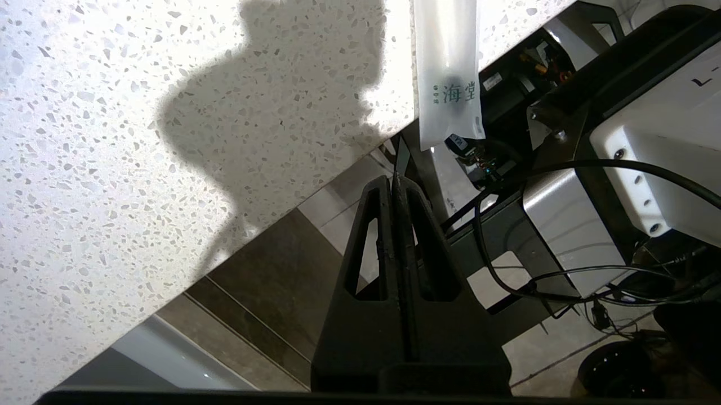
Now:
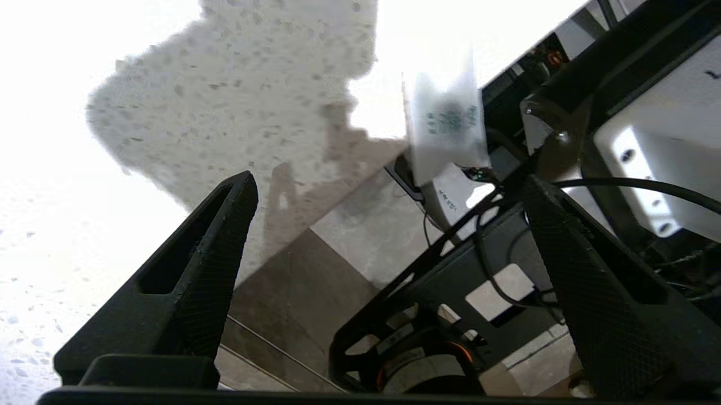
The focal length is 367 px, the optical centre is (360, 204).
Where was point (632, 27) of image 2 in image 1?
[633, 41]
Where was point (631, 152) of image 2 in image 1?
[622, 151]
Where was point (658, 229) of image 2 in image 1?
[649, 229]
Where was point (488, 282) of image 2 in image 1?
[485, 268]
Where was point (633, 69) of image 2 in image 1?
[630, 77]
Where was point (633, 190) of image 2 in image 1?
[625, 188]
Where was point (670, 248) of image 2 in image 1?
[661, 251]
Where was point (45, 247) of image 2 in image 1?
[100, 183]
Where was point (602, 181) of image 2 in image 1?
[588, 163]
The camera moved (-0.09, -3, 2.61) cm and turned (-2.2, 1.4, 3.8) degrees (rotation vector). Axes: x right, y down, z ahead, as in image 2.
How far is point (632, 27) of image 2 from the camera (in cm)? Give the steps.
In image 1: (633, 41)
Lens distortion: small
Corrected for the turn = (633, 41) rotated by (2.2, -1.4, -3.8) degrees = (612, 9)
Shift in x = 612 − 632 = -20 px
Pixels from centre = 612 − 360 = 252 px
Depth = (focal length × move right − pixels from centre × move ahead) / shift = (367 × (-0.09) − 252 × 2.61) / (-20) = (-33.03 − 657.72) / (-20) = -690.75 / (-20) = 34.5 cm
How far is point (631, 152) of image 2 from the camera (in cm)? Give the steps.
In image 1: (622, 151)
Lens distortion: small
Corrected for the turn = (622, 151) rotated by (2.2, -1.4, -3.8) degrees = (606, 121)
Shift in y = 121 − 152 = -31 px
Pixels from centre = 121 − 204 = -83 px
Depth = (focal length × move down − pixels from centre × move ahead) / shift = (367 × (-3) − (-83) × 2.61) / (-31) = (-1101 − (-216.63)) / (-31) = -884.37 / (-31) = 28.5 cm
